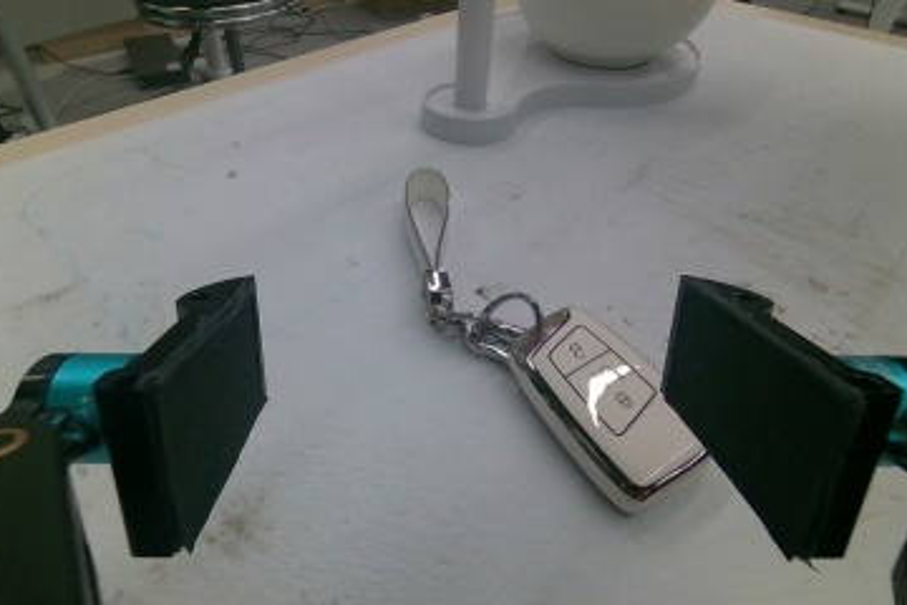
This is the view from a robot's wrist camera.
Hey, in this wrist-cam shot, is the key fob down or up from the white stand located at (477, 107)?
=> Down
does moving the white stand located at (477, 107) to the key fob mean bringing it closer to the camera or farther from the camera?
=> Closer
